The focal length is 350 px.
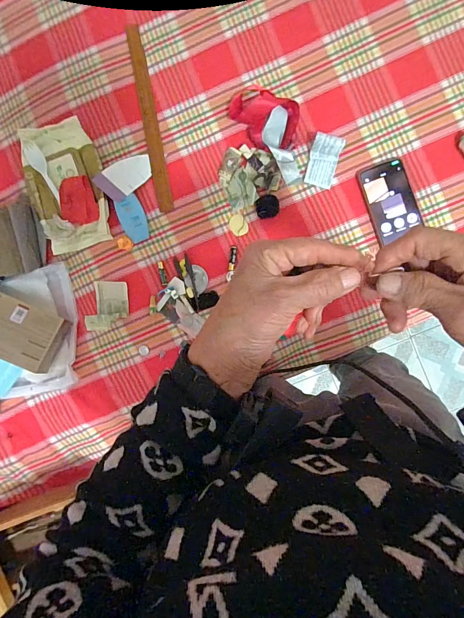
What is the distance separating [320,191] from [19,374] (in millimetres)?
630

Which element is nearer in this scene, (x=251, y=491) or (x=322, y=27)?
(x=251, y=491)

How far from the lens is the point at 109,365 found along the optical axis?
62.9 centimetres

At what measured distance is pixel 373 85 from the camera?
59.6cm

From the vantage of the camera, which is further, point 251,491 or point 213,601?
point 251,491

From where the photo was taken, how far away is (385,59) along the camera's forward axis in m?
0.592

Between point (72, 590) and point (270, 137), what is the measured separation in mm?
609

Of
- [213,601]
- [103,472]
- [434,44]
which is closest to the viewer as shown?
[213,601]

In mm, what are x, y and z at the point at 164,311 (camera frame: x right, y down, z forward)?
(-119, 5, 614)

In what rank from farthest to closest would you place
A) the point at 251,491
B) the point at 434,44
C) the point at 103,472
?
1. the point at 434,44
2. the point at 103,472
3. the point at 251,491

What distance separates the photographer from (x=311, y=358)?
0.646m

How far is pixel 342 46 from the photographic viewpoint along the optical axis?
0.596 meters

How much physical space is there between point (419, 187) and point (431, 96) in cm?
15.4

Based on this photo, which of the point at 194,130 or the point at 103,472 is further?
the point at 194,130

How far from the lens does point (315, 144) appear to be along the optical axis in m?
0.578

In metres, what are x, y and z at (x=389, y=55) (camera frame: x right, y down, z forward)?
(0.270, -0.434, 0.590)

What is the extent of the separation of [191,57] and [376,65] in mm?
322

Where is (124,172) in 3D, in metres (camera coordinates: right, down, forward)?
(-0.191, -0.242, 0.612)

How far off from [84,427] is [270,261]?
549mm

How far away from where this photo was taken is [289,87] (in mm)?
604

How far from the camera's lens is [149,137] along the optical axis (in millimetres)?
618

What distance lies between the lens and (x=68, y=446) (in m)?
0.650

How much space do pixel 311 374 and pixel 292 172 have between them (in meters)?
0.814
